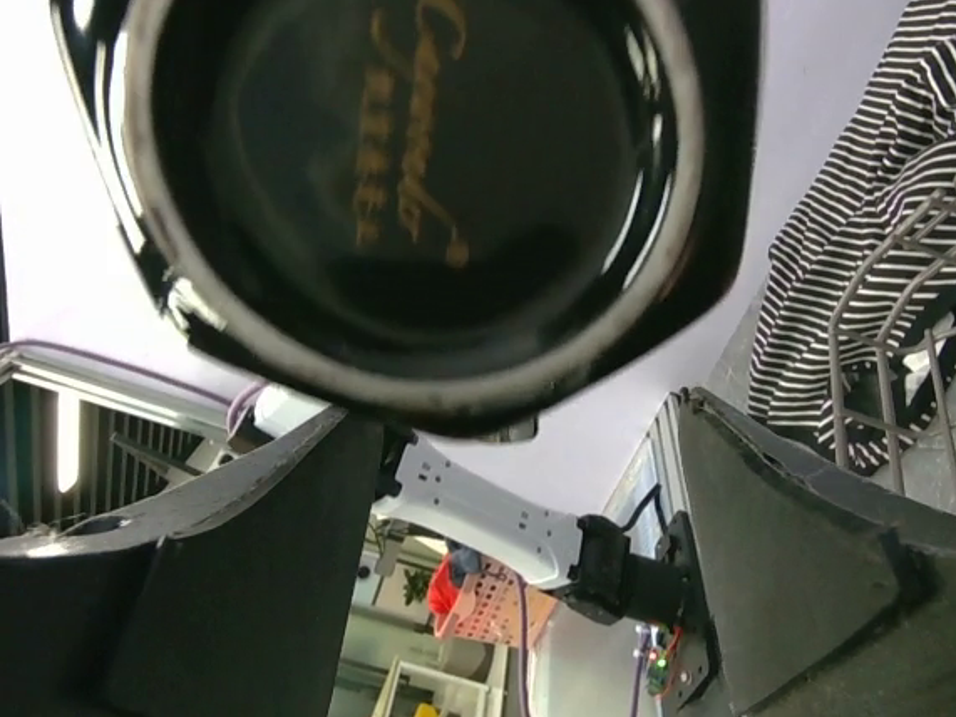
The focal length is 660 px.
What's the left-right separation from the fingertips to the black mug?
1.3 cm left, more or less.
